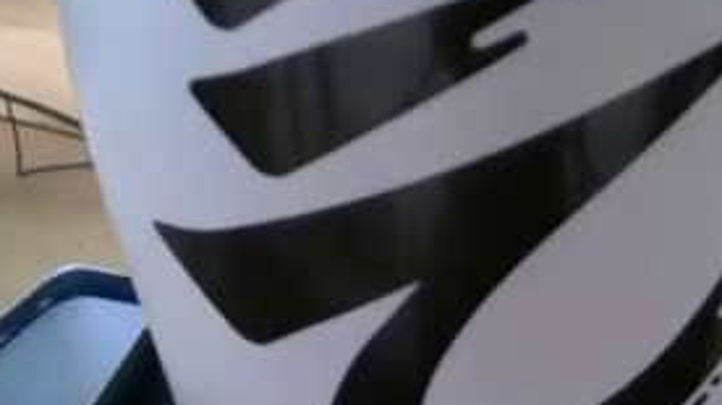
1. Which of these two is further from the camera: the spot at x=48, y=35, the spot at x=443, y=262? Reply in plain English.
the spot at x=48, y=35
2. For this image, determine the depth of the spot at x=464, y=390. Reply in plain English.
About 6.4 cm.
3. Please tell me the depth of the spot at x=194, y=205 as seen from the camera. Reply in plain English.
Depth: 6.4 cm.
